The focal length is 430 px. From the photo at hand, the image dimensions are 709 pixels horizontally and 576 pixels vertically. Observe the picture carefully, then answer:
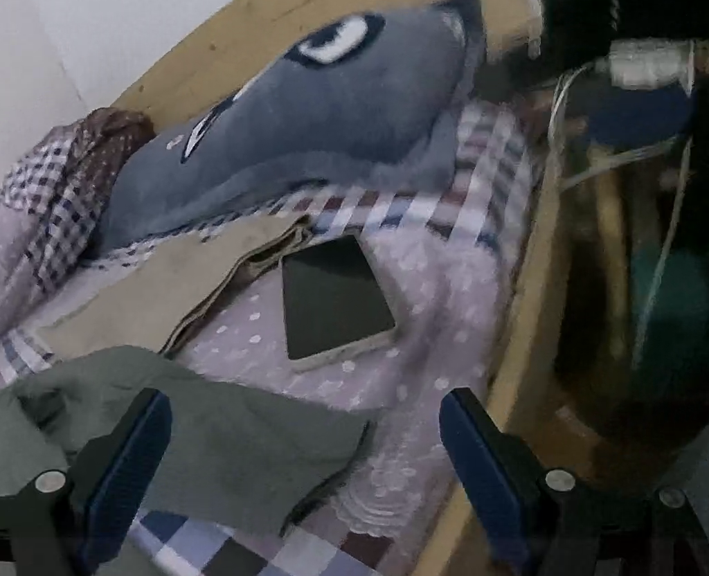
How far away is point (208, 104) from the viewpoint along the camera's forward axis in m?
0.97

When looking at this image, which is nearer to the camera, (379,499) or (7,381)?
(379,499)

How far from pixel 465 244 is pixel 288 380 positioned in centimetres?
19.4

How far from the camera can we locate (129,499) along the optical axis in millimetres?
77

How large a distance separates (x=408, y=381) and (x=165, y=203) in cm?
70.4

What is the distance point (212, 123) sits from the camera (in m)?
0.68

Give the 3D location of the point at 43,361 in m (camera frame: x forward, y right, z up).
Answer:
(0.507, -0.461, -0.115)

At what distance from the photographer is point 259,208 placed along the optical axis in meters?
0.59

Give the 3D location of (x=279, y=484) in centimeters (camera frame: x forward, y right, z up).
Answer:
(21.1, -3.8, -10.7)

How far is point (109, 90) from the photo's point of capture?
116.5 centimetres

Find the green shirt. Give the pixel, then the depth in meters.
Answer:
(241, 446), 0.236 meters

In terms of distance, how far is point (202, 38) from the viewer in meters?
0.84

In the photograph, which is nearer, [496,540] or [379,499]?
[496,540]

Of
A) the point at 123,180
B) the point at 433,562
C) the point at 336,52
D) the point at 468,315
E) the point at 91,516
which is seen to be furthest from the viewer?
the point at 123,180

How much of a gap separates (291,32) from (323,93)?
42.5 cm

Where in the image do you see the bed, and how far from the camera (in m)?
[449, 508], 0.231 m

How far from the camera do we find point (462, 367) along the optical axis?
28.9cm

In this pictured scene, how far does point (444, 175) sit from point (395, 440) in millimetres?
278

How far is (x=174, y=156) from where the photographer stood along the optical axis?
0.79 m
